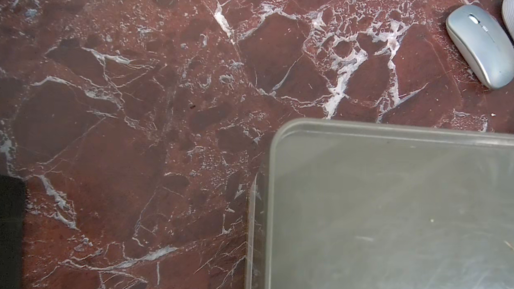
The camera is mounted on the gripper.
Q1. For a 3.2 cm opening, is the silver mouse at [479, 36] narrow enough?
A: No
B: Yes
A1. A

Q2. please estimate depth for the silver mouse at [479, 36]
A: 16.5 cm
B: 7.8 cm
C: 34.8 cm
D: 3.7 cm
A2. C

Q3. The length of the silver mouse at [479, 36] is what?
A: 19.8 cm
B: 11.0 cm
C: 6.2 cm
A3. B

